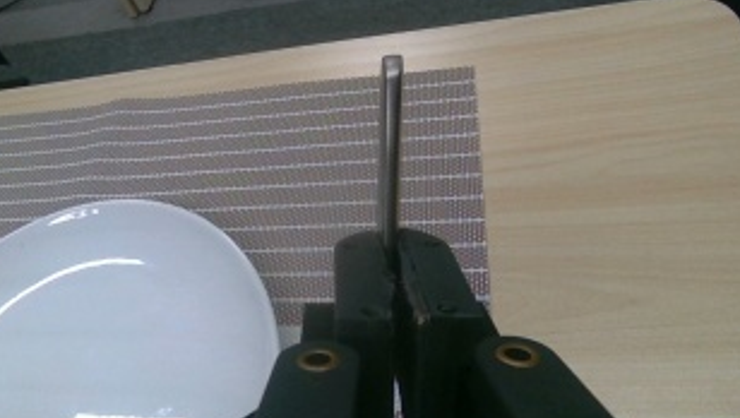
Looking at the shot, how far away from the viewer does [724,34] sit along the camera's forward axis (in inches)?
10.89

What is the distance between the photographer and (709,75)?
0.26 m

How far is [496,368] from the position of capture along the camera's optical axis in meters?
0.07

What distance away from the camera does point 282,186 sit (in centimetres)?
26.6

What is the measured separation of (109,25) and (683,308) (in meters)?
1.78

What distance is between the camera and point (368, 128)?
280 millimetres

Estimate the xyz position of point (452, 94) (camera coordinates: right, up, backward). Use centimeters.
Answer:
(4.3, 6.0, -28.3)

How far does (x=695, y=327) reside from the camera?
0.20m

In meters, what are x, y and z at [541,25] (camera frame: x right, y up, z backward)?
(0.096, 0.103, -0.304)

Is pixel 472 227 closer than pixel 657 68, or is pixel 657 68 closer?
pixel 472 227

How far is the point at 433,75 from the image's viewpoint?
0.967 feet

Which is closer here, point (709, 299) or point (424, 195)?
point (709, 299)

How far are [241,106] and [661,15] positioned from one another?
23.6 centimetres

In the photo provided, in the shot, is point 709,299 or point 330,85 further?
point 330,85

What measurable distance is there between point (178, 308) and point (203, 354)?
1.05 inches

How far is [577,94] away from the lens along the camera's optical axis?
27.0cm

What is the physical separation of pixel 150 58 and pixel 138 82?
1257 mm

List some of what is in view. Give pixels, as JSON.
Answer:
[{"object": "thin metal utensil", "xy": [388, 138]}]
